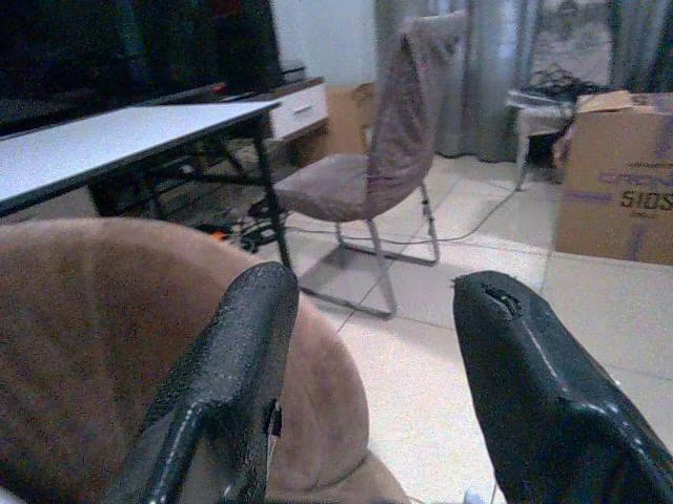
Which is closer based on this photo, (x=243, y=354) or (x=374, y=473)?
(x=243, y=354)

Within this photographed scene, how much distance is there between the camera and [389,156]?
1166mm

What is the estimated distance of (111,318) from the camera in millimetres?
527

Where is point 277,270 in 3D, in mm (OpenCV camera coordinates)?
(-13, 4, 94)

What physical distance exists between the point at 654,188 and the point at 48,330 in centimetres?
162.5

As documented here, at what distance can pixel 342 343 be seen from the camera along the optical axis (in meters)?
0.53

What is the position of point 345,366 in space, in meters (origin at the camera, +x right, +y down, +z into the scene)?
(0.008, 0.139, 0.519)

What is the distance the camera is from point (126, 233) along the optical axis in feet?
1.91

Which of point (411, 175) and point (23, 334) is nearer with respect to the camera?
point (23, 334)

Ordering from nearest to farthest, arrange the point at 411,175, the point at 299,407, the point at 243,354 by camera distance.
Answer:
the point at 243,354
the point at 299,407
the point at 411,175

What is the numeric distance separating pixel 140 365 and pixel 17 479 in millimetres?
198

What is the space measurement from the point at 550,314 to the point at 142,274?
54.0 centimetres

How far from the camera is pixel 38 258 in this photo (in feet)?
1.76

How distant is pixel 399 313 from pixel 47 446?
3.469 feet

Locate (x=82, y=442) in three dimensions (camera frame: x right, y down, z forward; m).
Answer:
(-0.325, 0.242, 0.544)

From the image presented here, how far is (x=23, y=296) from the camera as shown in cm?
51.8

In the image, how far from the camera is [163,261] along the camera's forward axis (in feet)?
1.79

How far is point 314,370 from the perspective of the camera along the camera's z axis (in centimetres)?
49.9

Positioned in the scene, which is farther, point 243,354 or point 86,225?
point 86,225

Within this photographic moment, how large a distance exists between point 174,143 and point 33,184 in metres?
0.28

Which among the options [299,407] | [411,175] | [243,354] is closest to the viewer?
[243,354]

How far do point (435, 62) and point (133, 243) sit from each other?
2.869 feet

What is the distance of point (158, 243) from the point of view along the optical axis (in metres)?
0.57
